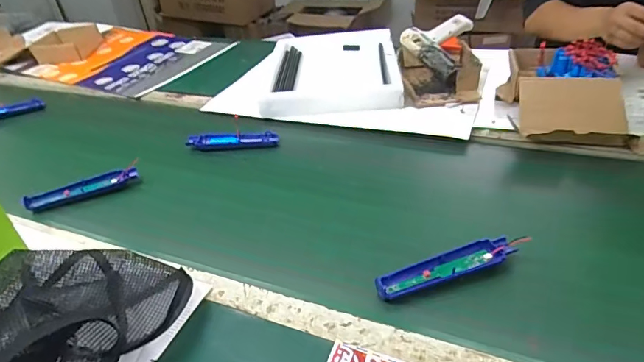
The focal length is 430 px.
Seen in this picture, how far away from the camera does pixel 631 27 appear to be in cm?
80.3

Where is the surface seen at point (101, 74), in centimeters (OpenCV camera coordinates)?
(-60.4, -29.2, 119.0)

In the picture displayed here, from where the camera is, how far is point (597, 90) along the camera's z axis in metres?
0.763

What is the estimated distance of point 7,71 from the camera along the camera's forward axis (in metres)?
1.320

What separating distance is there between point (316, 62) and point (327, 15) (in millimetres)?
1741

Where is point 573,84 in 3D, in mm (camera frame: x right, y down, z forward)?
(449, -172, 775)

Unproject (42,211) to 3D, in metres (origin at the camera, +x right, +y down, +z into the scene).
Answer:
(-0.461, 0.050, 0.716)

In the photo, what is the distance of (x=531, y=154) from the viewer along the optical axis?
729 mm

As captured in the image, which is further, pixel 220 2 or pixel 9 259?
pixel 220 2

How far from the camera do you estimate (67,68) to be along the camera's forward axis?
4.122 ft

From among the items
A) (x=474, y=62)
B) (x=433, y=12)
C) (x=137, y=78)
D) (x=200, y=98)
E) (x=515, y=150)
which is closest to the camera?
(x=515, y=150)

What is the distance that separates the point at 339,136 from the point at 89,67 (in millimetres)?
863

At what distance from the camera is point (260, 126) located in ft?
2.739

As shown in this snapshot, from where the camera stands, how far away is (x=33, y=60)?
1.337 m

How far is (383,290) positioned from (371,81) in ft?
1.834

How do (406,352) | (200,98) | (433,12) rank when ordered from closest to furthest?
(406,352), (200,98), (433,12)

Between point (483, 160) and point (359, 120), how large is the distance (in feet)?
0.758

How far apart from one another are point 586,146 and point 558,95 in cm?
11.8

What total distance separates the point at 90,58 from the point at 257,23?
146.9 centimetres

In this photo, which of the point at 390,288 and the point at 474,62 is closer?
the point at 390,288

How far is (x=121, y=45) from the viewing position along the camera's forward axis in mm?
1402

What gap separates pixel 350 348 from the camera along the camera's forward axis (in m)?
0.424

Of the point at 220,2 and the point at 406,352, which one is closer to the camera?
the point at 406,352
